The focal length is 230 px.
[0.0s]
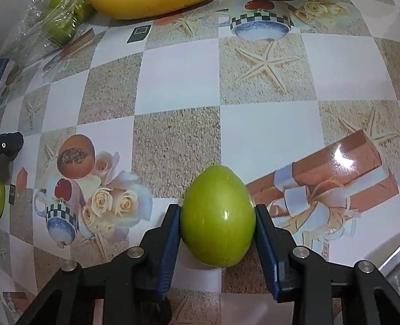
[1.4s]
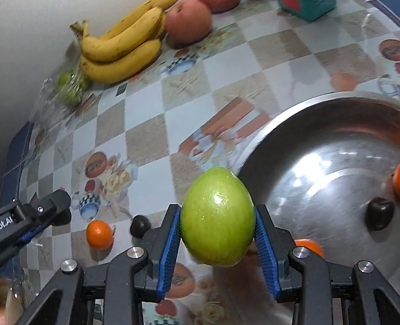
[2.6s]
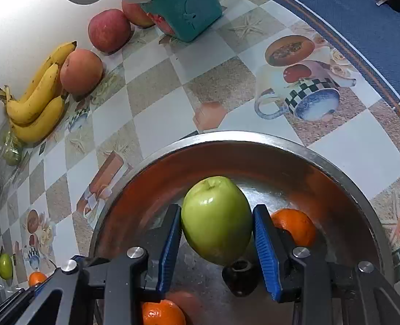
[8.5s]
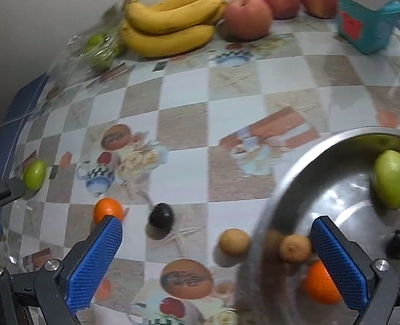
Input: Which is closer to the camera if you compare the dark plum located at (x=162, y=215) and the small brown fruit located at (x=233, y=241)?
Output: the small brown fruit
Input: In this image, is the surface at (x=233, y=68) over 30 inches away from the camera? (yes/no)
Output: no
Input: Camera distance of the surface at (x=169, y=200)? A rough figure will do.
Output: approximately 9 inches
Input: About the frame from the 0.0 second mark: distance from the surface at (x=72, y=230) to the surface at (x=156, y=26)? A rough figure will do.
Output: approximately 8 inches
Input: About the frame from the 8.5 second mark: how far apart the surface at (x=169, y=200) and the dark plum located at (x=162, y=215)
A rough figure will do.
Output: approximately 1 inch
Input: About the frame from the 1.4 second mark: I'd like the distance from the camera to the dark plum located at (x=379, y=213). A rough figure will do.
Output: approximately 5 inches
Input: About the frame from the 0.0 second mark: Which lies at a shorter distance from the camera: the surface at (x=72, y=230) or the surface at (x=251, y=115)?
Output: the surface at (x=251, y=115)
